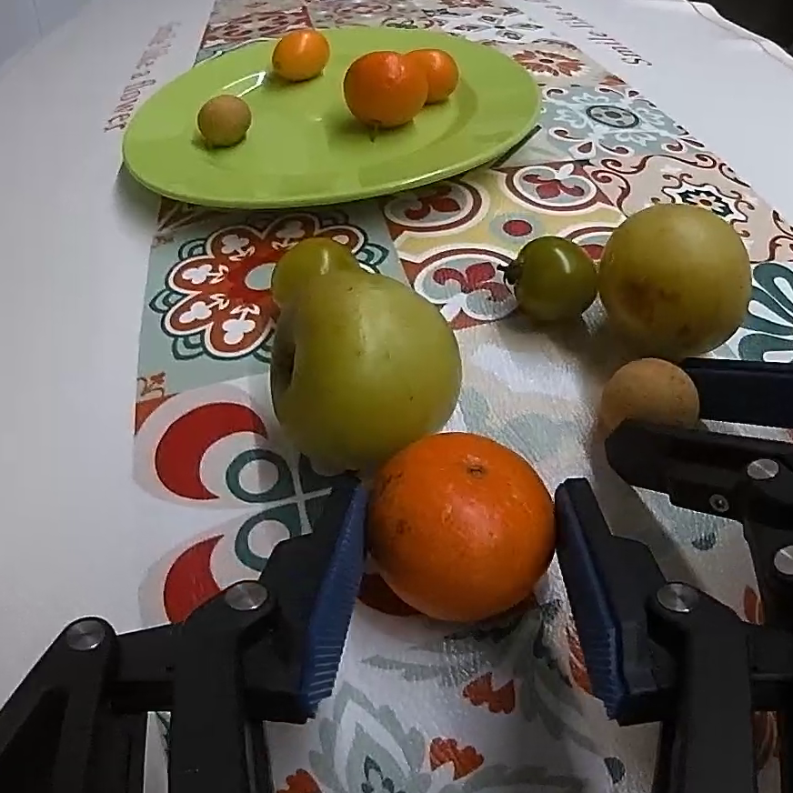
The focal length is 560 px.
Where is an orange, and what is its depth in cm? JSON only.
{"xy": [459, 525], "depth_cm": 10.3}
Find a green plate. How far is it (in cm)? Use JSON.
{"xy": [286, 188], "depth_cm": 20.3}
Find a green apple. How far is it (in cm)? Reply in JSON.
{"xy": [359, 370], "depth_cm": 11.6}
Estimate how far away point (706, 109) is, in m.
0.320
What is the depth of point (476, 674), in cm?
11.2
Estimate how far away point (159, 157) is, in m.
0.221
